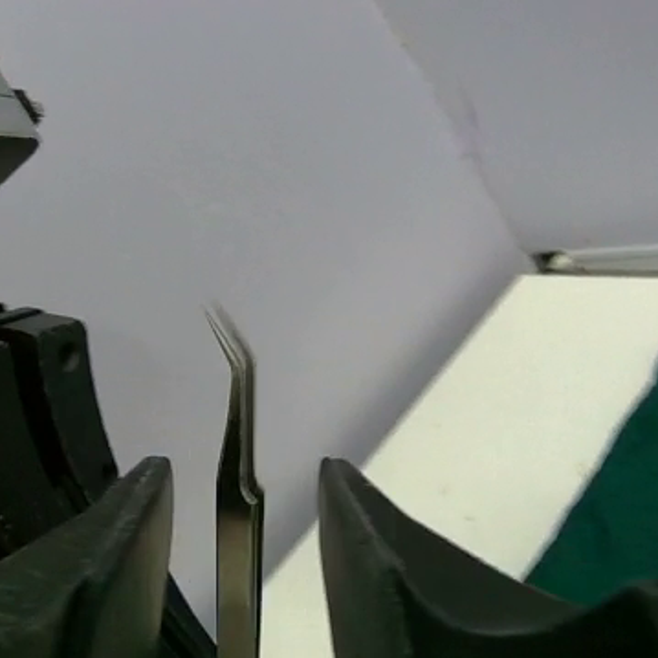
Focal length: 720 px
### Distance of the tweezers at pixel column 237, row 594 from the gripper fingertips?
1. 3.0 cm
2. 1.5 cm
1.

